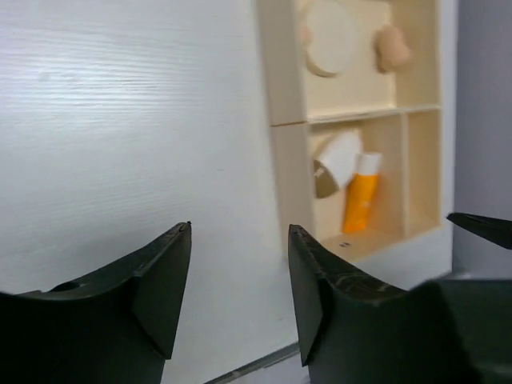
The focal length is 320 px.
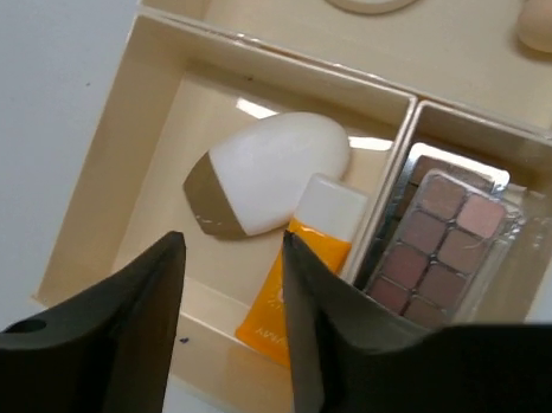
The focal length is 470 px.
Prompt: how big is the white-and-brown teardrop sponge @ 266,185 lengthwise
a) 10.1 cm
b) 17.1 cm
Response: a

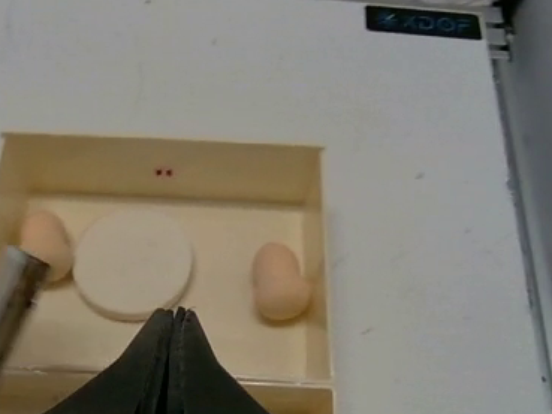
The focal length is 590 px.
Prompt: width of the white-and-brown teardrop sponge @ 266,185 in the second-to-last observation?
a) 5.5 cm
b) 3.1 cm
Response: a

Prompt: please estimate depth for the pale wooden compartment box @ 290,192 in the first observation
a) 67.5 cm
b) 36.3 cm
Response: b

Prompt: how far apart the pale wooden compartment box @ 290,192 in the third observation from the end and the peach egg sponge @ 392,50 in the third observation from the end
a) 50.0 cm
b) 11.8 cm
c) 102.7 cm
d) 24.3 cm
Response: d

